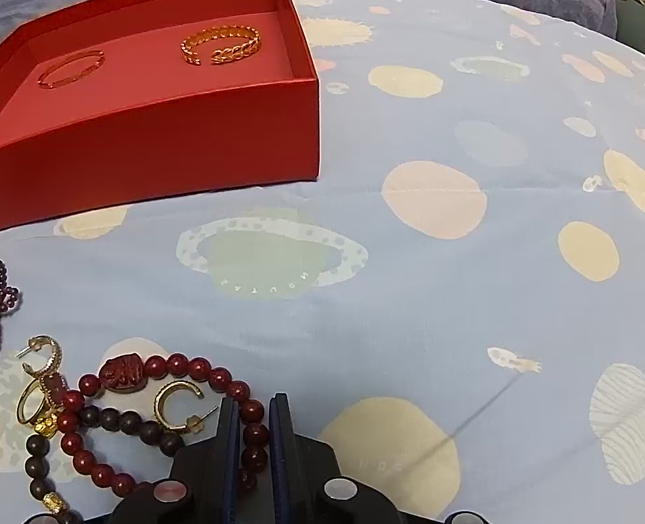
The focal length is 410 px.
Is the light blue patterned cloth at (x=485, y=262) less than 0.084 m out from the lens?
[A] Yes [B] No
B
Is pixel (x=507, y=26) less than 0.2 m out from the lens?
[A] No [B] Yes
A
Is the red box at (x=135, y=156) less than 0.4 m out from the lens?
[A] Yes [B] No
A
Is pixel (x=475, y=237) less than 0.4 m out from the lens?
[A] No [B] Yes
B
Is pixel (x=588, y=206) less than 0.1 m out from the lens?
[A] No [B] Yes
A
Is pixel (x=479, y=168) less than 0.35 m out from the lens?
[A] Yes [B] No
A
